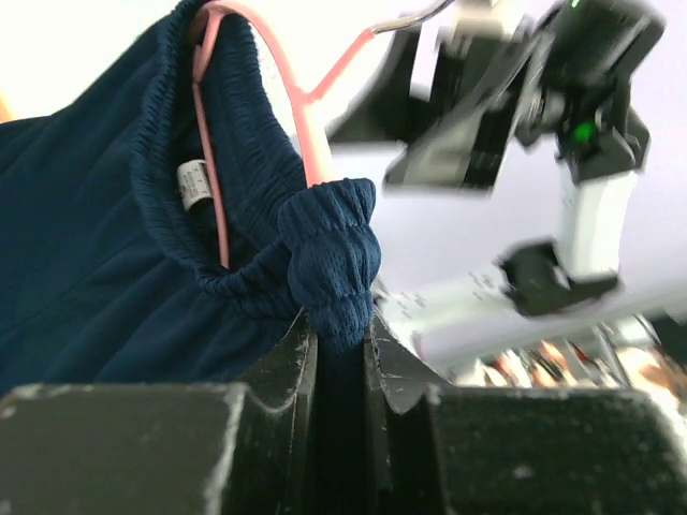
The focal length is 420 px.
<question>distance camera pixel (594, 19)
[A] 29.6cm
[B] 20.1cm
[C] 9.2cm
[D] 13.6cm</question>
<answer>A</answer>
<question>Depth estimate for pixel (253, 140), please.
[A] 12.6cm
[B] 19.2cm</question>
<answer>B</answer>
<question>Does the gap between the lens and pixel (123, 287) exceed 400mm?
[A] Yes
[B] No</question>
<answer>B</answer>
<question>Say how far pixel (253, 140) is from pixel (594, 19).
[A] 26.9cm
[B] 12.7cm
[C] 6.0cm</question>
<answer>A</answer>
